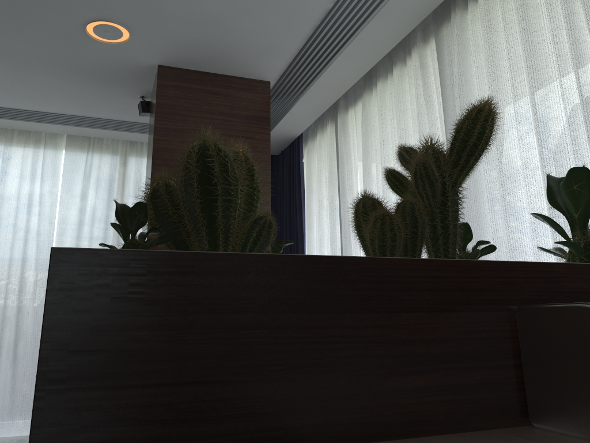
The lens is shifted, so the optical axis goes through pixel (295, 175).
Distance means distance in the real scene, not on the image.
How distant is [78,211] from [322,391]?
4.47 meters

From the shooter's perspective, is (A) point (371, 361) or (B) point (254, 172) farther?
(B) point (254, 172)

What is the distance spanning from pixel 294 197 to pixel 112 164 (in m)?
1.73

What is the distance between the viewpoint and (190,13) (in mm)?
2862

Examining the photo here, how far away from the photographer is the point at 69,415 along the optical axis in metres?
0.47

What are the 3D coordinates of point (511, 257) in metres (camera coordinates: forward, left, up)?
(2.23, -0.95, -0.36)

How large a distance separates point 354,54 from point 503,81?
3.75 ft

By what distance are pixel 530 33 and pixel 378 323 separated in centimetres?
206

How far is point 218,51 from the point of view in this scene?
129 inches

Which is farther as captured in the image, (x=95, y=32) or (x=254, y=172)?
(x=95, y=32)

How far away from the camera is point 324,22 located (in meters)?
2.95

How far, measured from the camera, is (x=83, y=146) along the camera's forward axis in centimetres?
477

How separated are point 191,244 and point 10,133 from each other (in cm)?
462

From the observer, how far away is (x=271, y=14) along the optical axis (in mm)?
2878

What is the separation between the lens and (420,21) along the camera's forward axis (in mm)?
2972

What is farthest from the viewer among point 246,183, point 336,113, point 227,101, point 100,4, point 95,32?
point 336,113

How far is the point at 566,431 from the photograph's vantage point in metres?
0.58

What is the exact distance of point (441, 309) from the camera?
2.09ft

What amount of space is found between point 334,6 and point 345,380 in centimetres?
252

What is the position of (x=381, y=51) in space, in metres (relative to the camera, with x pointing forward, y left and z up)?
(3.29, -0.56, 0.81)

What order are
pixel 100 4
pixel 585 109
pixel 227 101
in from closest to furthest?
pixel 585 109
pixel 100 4
pixel 227 101

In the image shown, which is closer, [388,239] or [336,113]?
[388,239]

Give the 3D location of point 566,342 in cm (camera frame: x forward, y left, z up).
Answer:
(59, -31, -19)
